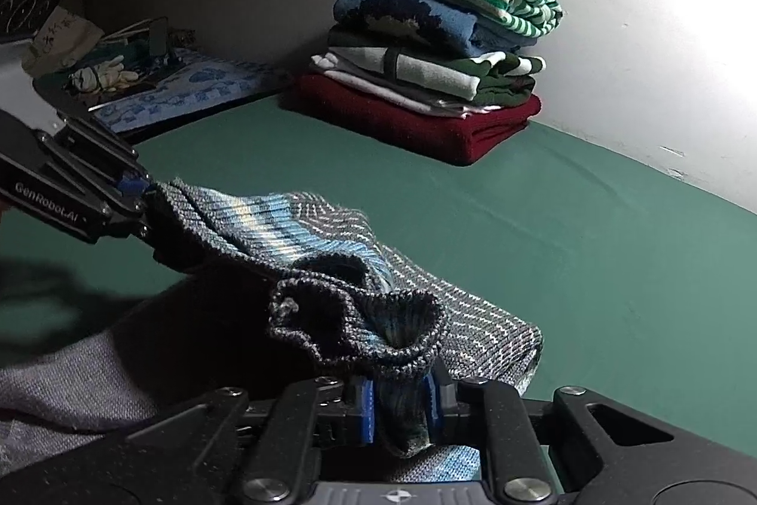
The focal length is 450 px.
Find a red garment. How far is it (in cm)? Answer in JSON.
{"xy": [448, 139], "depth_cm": 47.3}
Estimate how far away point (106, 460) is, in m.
0.054
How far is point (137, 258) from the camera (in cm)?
31.7
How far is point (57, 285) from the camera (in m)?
0.280
